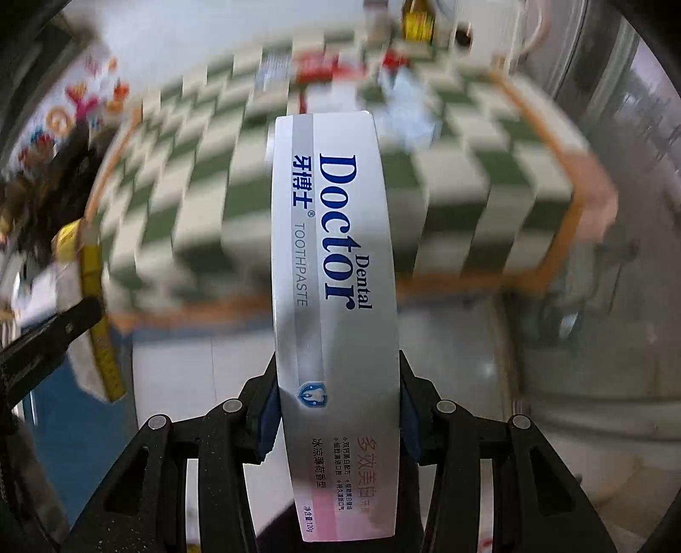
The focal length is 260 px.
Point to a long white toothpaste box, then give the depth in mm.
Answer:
(336, 264), 96 mm

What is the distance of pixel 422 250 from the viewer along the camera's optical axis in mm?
267

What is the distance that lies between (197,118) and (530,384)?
4.139ft

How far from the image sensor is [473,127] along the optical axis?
232mm

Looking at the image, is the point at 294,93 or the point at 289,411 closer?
the point at 289,411

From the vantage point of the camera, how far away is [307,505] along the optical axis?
0.275 ft

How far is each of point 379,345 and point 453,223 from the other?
0.187 m

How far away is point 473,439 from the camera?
57mm

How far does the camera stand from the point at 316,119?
0.105 meters

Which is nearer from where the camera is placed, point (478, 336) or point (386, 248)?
point (386, 248)

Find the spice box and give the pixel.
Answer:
(96, 294)

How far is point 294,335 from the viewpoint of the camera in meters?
0.092

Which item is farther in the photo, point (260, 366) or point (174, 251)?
point (260, 366)

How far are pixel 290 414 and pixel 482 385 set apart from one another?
0.970m

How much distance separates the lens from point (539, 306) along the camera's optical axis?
70.1 centimetres

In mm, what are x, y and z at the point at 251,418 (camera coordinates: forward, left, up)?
(70, 28, -41)

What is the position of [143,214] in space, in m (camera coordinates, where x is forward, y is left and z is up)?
(0.252, 0.254, 0.096)

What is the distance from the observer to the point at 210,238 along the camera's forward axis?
221 millimetres

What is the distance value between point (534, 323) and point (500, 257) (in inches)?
27.11
